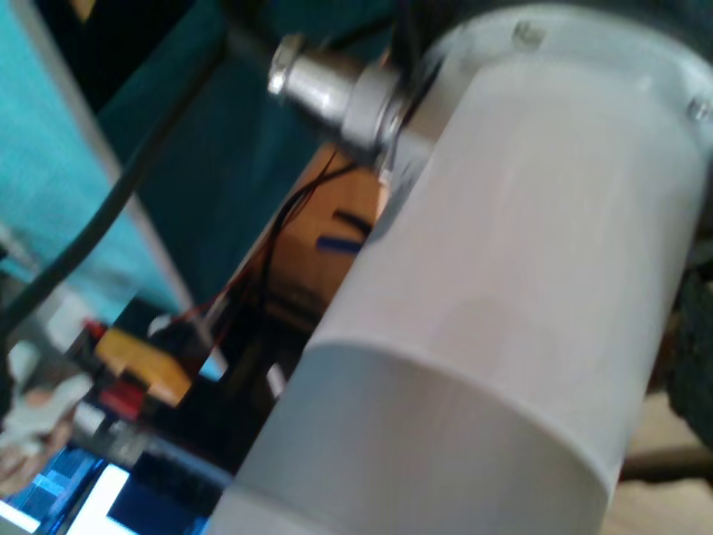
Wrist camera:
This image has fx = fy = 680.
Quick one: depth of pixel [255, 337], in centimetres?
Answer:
I'd say 251.8 centimetres.
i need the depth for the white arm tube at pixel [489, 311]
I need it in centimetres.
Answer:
Depth: 15.6 centimetres.
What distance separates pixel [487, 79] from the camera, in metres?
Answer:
I'd estimate 0.201 metres.
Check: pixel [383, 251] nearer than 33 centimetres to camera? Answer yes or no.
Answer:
Yes
